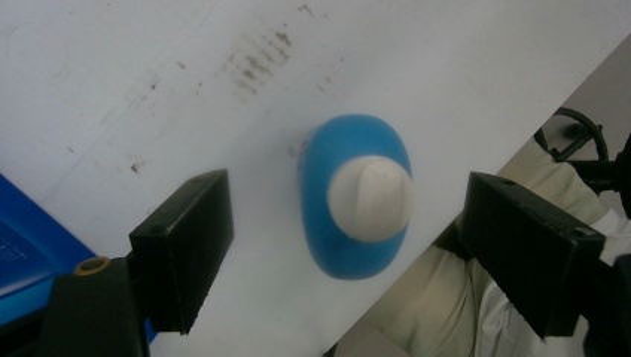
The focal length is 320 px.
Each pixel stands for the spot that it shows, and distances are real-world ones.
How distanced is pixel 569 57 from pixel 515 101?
6.9 cm

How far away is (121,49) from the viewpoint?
0.929 feet

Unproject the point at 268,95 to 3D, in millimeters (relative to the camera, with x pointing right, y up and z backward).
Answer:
(-43, 76, -295)

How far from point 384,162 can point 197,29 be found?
0.253 metres

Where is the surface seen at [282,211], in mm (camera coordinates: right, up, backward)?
(-32, -31, -307)

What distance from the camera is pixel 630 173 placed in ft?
1.900

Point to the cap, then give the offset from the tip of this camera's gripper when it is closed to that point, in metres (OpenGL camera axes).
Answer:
(369, 197), offset (0.009, 0.001, 0.003)

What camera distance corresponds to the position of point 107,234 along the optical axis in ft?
0.974

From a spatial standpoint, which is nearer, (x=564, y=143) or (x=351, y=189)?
(x=351, y=189)

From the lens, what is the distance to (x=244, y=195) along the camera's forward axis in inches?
11.90

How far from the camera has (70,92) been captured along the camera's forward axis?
0.931ft

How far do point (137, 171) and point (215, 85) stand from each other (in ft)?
0.347

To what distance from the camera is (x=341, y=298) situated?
0.319 m

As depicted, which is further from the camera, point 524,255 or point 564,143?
point 564,143

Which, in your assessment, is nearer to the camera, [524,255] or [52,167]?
[524,255]

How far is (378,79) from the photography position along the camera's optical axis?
30.1 cm

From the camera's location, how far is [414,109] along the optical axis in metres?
0.306

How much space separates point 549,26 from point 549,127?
718 mm
